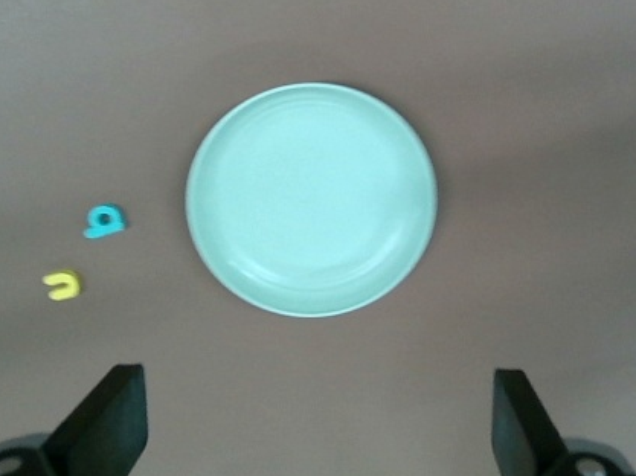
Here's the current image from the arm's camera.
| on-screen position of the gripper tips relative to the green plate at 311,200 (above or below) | below |
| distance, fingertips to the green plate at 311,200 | 33.8 centimetres |
